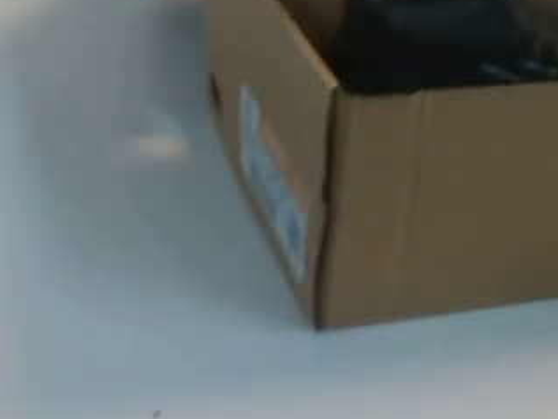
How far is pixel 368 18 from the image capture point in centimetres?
57.0

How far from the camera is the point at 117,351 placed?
1.578 ft

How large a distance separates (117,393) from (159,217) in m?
0.134

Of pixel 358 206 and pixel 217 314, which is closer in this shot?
pixel 358 206

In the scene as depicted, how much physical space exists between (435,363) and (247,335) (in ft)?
0.286

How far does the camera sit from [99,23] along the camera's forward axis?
2.509 ft

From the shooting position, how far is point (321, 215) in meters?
0.450

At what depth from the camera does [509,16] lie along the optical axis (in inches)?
22.94

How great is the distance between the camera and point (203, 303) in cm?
51.3

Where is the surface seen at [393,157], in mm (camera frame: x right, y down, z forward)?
(46, -21, 429)

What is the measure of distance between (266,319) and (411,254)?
82 millimetres

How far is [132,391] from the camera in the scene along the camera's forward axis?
460 millimetres

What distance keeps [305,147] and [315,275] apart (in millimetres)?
56

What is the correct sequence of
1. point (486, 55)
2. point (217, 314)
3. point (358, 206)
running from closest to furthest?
point (358, 206)
point (217, 314)
point (486, 55)

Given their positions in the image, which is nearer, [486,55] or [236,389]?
[236,389]

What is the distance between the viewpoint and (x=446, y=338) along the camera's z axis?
502mm

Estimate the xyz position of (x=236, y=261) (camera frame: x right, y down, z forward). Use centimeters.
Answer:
(-2.1, 2.6, 54.3)

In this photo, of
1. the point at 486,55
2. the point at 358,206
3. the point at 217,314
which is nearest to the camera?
the point at 358,206

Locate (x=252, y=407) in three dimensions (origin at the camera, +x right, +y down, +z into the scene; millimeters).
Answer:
(-11, 84, 457)

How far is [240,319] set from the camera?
1.655ft

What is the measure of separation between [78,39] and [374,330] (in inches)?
13.66

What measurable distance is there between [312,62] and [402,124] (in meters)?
0.047

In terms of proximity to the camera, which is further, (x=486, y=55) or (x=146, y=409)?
(x=486, y=55)
